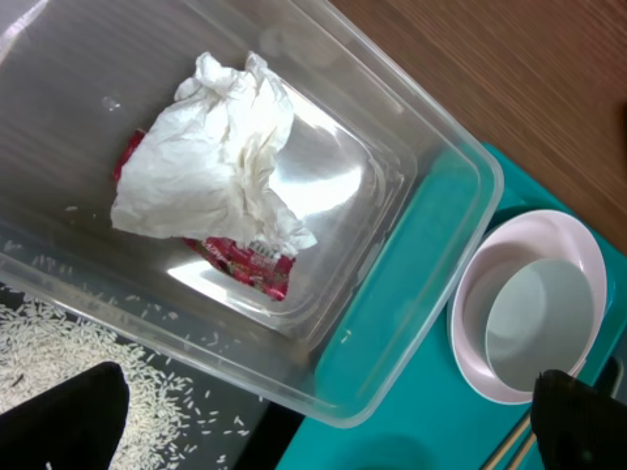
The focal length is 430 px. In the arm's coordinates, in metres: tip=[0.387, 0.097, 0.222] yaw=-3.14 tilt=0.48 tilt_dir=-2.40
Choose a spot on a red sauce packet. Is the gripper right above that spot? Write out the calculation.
Red sauce packet: at (259, 266)
Where the gripper would land: (224, 249)
Offset right in the picture ≈ 0.023 m
Offset up in the picture ≈ -0.013 m
Picture right, in the arm's axes = (cos(yaw), sin(yaw)) = (cos(-3.14), sin(-3.14)) = (-1.000, -0.002)
Picture up, in the arm's axes = (-sin(yaw), cos(yaw)) = (0.002, -1.000)
Move = offset right × picture right + offset up × picture up = 0.023 × (-1.000, -0.002) + (-0.013) × (0.002, -1.000) = (-0.023, 0.013) m
Goal = tip + move = (0.387, 0.097) + (-0.023, 0.013) = (0.364, 0.110) m
Length of the move = √((-0.023)² + 0.013²) = 0.026 m
Lined up (within 0.02 m)? 0.026 ≥ 0.02, so no
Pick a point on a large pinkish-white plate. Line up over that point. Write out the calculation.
Large pinkish-white plate: at (544, 234)
Where the gripper would land: (224, 249)
Offset right in the picture ≈ 0.295 m
Offset up in the picture ≈ -0.004 m
Picture right, in the arm's axes = (cos(yaw), sin(yaw)) = (cos(-3.14), sin(-3.14)) = (-1.000, -0.002)
Picture up, in the arm's axes = (-sin(yaw), cos(yaw)) = (0.002, -1.000)
Move = offset right × picture right + offset up × picture up = 0.295 × (-1.000, -0.002) + (-0.004) × (0.002, -1.000) = (-0.295, 0.003) m
Goal = tip + move = (0.387, 0.097) + (-0.295, 0.003) = (0.092, 0.100) m
Length of the move = √((-0.295)² + 0.003²) = 0.295 m
Already lined up (within 0.02 m)? 0.295 ≥ 0.02, so no
